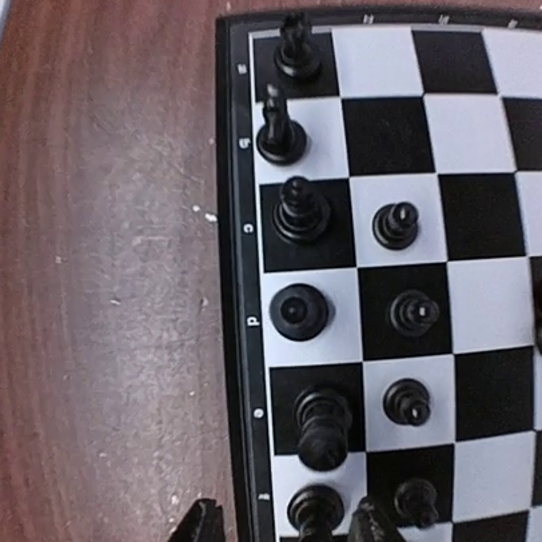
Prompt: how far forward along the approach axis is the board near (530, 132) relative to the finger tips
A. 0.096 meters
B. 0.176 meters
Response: A

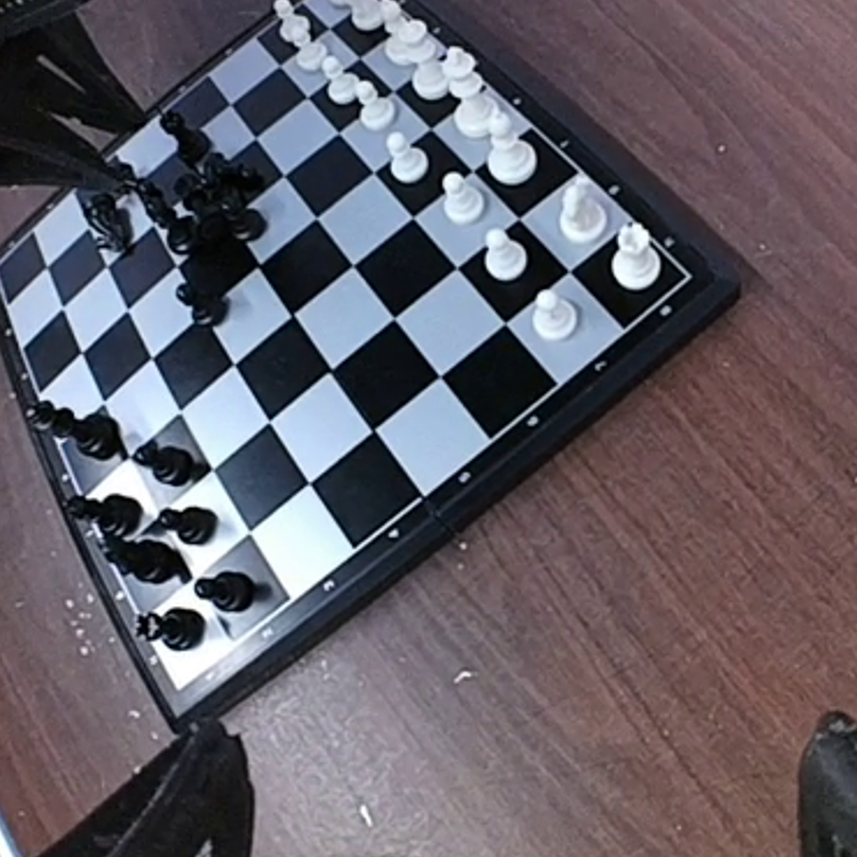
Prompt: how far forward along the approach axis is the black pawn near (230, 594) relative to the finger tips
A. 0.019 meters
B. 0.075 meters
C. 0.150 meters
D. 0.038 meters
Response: C

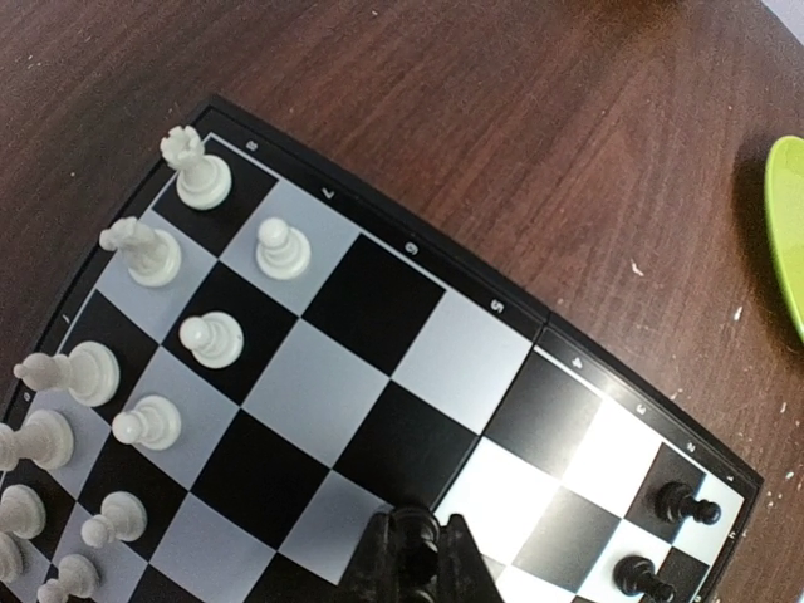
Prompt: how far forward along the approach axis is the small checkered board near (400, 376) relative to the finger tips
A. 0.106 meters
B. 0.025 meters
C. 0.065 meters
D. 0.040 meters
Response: D

